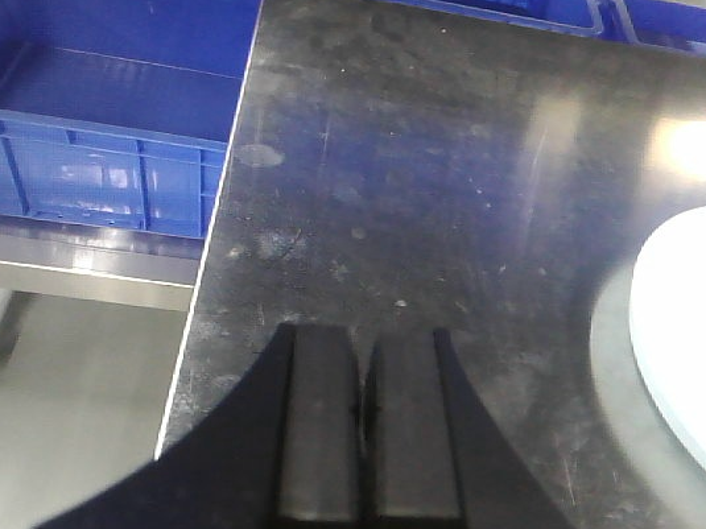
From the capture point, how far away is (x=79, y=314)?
118.1cm

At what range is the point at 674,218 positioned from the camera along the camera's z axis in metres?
0.357

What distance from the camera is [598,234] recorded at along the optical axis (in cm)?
35.5

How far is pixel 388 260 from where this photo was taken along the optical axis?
1.051 ft

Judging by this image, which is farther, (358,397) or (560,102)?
(560,102)

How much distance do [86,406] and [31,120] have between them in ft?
1.950

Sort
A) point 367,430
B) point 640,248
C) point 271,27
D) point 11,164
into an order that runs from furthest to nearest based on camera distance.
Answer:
point 11,164 → point 271,27 → point 640,248 → point 367,430

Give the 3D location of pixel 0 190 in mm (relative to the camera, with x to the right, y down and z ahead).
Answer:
(-396, -83, 733)

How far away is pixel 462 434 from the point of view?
3.55 inches

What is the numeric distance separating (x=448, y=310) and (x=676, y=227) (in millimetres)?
142

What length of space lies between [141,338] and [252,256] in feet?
3.068

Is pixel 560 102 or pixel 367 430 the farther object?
pixel 560 102

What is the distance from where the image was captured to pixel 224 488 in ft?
0.243

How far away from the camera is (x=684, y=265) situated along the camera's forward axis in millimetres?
343

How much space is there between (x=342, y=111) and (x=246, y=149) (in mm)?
66

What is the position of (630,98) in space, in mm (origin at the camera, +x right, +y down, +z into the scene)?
(184, -111, 435)

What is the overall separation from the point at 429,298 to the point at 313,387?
8.53 inches

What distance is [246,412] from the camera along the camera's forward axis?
0.297ft

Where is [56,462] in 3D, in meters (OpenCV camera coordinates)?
(-0.454, 0.302, 1.022)

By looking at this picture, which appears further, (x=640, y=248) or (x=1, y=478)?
(x=1, y=478)

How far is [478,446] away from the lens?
88 millimetres

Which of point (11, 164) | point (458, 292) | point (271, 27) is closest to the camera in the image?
point (458, 292)

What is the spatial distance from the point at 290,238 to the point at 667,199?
22.3 centimetres
